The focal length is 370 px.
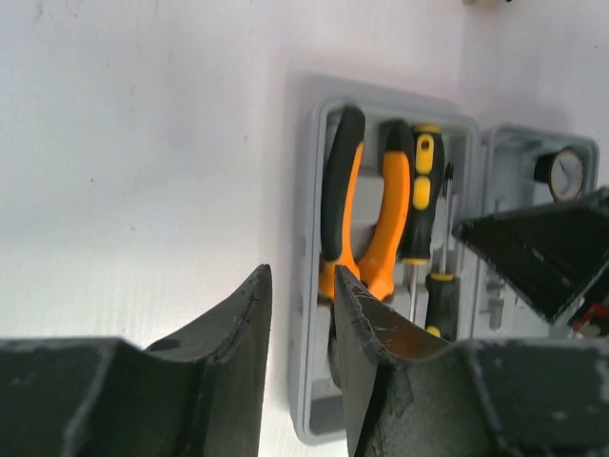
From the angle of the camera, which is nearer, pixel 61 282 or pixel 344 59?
pixel 61 282

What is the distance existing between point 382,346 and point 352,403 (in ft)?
0.089

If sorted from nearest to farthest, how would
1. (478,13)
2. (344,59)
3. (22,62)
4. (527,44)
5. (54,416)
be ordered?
(54,416)
(22,62)
(344,59)
(478,13)
(527,44)

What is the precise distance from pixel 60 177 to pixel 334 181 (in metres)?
0.132

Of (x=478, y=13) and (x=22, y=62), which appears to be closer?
(x=22, y=62)

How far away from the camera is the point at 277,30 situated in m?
0.205

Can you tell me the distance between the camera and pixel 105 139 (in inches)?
7.00

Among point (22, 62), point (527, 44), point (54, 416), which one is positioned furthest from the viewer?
point (527, 44)

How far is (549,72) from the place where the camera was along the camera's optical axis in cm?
29.3

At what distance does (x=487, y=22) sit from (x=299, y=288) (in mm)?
232

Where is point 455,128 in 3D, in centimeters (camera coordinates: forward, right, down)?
(23.9, 9.6, -6.6)

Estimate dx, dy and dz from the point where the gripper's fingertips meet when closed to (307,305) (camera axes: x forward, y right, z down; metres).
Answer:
(0.066, 0.003, 0.025)

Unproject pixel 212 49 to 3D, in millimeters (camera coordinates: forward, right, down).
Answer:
(193, -50, -94)

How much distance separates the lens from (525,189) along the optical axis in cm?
28.5

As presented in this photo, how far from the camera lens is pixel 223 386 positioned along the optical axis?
6.3 cm

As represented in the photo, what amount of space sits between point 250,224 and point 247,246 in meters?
0.013

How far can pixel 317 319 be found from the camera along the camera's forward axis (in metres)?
0.214

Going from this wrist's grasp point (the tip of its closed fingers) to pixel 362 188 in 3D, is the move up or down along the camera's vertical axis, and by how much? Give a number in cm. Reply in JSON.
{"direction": "up", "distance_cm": 4.2}

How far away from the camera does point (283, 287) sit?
0.221 meters

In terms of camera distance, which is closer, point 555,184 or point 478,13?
point 478,13

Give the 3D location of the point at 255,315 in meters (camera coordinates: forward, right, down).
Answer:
(0.099, -0.014, 0.023)

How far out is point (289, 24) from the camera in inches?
8.19

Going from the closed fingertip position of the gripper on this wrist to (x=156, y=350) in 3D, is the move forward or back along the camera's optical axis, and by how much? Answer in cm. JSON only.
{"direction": "back", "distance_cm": 8.0}

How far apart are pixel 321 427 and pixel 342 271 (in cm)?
13.0

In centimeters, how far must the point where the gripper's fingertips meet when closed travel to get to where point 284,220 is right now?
7.3

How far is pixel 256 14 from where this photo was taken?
20.0 centimetres

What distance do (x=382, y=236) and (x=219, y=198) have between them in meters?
0.097
